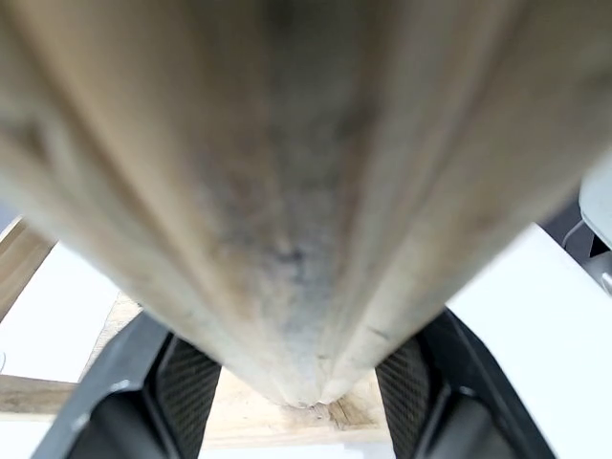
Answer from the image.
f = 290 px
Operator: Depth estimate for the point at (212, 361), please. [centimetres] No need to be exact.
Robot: Depth: 8 cm.
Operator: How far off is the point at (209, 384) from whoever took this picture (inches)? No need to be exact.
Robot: The point at (209, 384) sits about 3 in away.
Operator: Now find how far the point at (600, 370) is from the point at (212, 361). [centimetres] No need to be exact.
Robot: 22 cm
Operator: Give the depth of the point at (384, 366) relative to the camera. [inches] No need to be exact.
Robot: Roughly 3 in from the viewpoint.
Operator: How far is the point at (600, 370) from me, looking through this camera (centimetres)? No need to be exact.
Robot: About 17 cm from the camera.
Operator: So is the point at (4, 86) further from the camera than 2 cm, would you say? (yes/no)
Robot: yes
